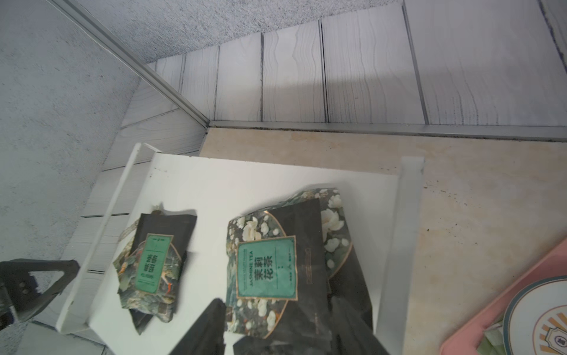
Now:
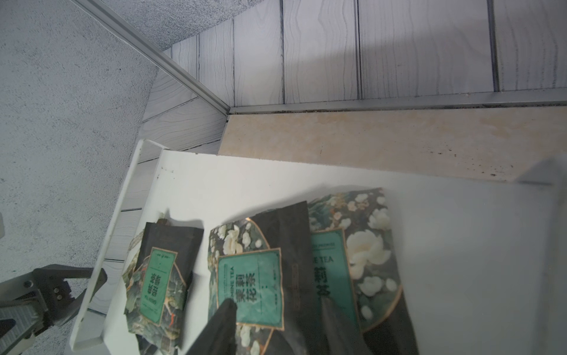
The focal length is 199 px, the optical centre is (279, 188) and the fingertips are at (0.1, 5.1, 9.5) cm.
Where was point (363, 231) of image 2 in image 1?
[325, 210]
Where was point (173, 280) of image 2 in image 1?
[170, 257]
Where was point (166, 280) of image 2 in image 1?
[162, 258]
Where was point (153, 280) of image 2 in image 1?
[149, 259]
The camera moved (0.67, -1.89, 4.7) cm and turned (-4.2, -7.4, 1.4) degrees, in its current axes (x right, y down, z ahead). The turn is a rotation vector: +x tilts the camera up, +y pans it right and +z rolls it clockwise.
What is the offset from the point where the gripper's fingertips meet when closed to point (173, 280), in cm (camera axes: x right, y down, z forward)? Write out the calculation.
Same point in image 1: (170, 257)
Lens distortion: small
With the camera's turn undone = (170, 257) rotated by (4.2, 7.4, -1.4) degrees = (205, 240)
Disparity in y = 240 - 280 = -40 px
Pixels from centre = 240 - 188 = 52 px
Depth = (focal length · move down - pixels from centre · move ahead) / disparity = (199 · (-1.89) - 52 · 4.7) / (-40) = (-376.11 - 244.4) / (-40) = -620.51 / (-40) = 15.5 cm
Right of the camera ≈ -8.3 cm
Down from the camera ≈ 6.6 cm
From the fingertips = (right, down, depth) - fingertips = (-8.3, 6.6, 15.5) - (0.1, 5.1, 9.5) = (-8.4, 1.5, 6.0) cm
Is that point where the fingertips would close? no
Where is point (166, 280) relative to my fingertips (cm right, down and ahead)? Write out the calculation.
Same point in image 1: (162, 258)
Lens distortion: small
With the camera's turn undone = (162, 258) rotated by (4.2, 7.4, -1.4) degrees = (198, 240)
Disparity in y = 240 - 280 = -40 px
Pixels from centre = 240 - 188 = 52 px
Depth = (focal length · move down - pixels from centre · move ahead) / disparity = (199 · (-1.89) - 52 · 4.7) / (-40) = (-376.11 - 244.4) / (-40) = -620.51 / (-40) = 15.5 cm
Right of the camera ≈ -8.9 cm
Down from the camera ≈ 6.6 cm
From the fingertips = (right, down, depth) - fingertips = (-8.9, 6.6, 15.5) - (0.1, 5.1, 9.5) = (-9.0, 1.5, 6.0) cm
Is that point where the fingertips would close? no
